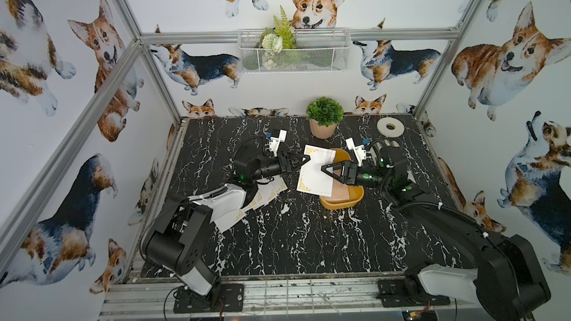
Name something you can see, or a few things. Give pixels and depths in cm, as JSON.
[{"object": "white tape roll", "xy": [381, 124], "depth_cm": 121.1}, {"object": "aluminium frame rail", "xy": [145, 33], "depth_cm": 93.8}, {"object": "artificial fern with flower", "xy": [273, 41], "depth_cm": 83.7}, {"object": "potted green plant", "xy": [323, 114], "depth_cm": 101.3}]
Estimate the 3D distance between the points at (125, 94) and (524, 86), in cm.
124.5
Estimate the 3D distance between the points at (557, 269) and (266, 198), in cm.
83.0
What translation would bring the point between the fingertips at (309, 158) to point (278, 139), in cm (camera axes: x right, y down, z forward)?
-9.4, -6.0, -0.9
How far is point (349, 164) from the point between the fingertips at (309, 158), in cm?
13.2
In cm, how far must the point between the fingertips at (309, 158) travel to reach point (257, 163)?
17.5
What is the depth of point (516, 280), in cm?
44.1
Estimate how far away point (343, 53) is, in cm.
98.2
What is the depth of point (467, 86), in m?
0.950
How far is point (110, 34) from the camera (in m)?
0.808
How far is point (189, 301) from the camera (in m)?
0.746
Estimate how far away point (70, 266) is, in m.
0.633
